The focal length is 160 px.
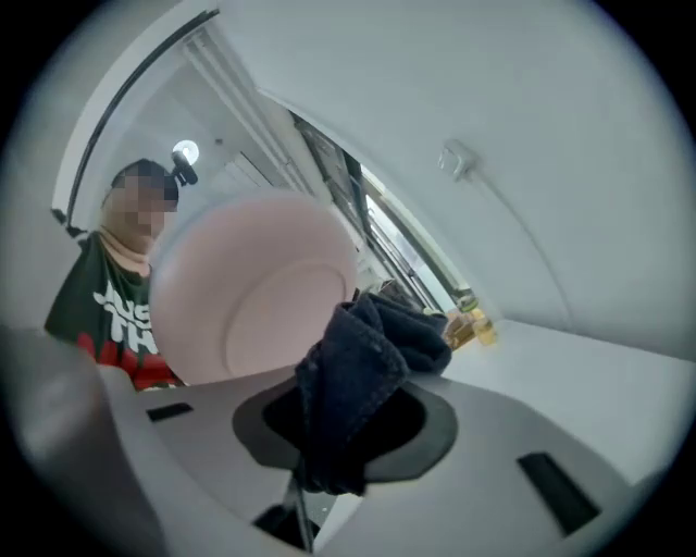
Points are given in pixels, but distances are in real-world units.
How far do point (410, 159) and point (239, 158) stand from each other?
3.98 metres

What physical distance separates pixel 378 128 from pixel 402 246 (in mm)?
1690

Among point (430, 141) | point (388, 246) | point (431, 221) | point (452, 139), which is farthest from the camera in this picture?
point (388, 246)

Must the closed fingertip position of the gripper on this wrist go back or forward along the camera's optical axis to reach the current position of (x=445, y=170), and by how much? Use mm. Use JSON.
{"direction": "forward", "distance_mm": 258}

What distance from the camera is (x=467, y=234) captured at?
48.7 centimetres

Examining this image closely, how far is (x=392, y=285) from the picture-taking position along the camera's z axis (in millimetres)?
3196

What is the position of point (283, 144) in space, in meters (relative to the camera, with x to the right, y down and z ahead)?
(-1.361, -2.718, 2.603)

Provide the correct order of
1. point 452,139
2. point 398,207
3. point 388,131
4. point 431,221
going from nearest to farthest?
point 452,139
point 388,131
point 431,221
point 398,207

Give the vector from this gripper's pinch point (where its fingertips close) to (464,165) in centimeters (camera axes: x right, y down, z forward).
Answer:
(28.5, -33.0, 19.8)

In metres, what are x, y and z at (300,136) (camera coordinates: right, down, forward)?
(-0.996, -2.829, 2.562)

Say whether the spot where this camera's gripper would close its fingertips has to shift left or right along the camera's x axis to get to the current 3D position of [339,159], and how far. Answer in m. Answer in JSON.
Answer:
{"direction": "left", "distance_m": 0.127}

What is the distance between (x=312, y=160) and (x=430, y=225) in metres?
3.70

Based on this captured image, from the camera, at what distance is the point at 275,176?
11.450 ft

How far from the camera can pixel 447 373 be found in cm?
45.0

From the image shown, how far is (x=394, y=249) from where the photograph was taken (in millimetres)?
2531

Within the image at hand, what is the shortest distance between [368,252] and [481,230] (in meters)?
3.83

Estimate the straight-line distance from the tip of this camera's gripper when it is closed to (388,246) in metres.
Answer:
2.71

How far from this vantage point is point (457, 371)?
42.5cm

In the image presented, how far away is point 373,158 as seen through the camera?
2.318 ft

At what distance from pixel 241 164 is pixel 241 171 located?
15.5cm

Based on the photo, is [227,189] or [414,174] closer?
[414,174]

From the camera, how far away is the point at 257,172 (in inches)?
122.32

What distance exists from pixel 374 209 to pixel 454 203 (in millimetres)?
1875

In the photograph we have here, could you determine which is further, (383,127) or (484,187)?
(383,127)

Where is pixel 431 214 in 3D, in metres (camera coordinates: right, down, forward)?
(0.330, -0.265, 0.610)

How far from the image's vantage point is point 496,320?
508 mm

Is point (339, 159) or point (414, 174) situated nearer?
point (414, 174)
